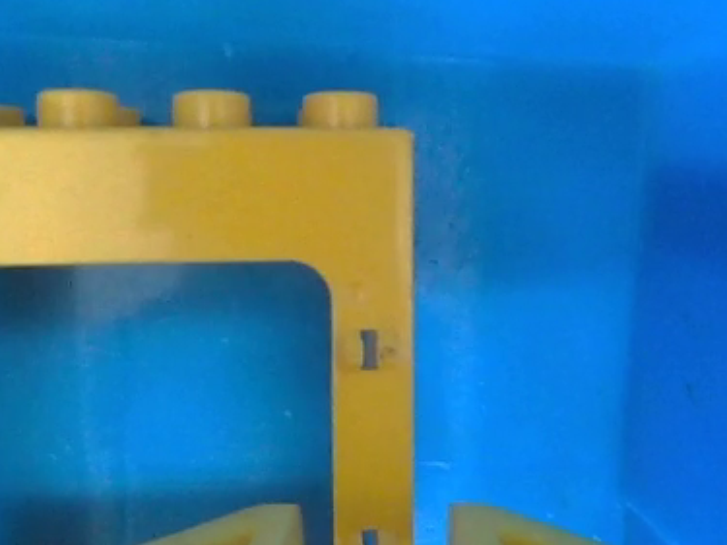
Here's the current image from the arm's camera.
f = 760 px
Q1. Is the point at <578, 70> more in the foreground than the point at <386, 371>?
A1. no

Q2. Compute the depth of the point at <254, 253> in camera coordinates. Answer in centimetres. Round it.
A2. 8 centimetres

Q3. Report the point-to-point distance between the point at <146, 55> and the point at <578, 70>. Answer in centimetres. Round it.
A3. 7 centimetres

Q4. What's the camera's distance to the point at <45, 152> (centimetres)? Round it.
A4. 8 centimetres

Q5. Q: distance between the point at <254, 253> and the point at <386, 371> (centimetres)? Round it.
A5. 2 centimetres

